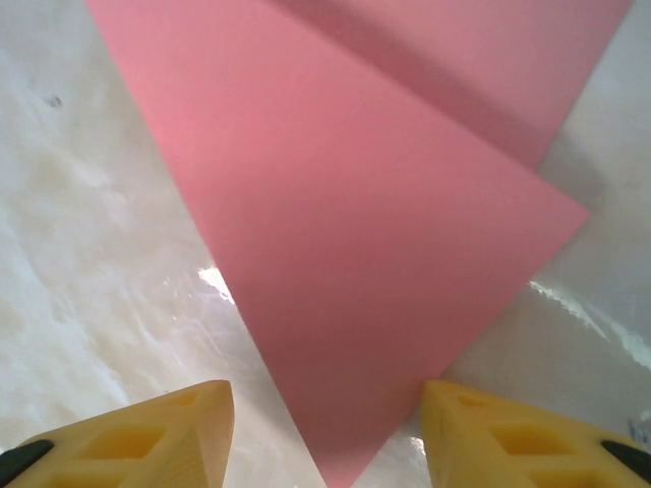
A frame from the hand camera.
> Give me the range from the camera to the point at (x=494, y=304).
Maybe 8 cm.
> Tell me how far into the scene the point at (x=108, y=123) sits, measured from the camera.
About 11 cm.
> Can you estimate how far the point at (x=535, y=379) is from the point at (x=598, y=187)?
About 4 cm apart.
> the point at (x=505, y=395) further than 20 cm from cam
no
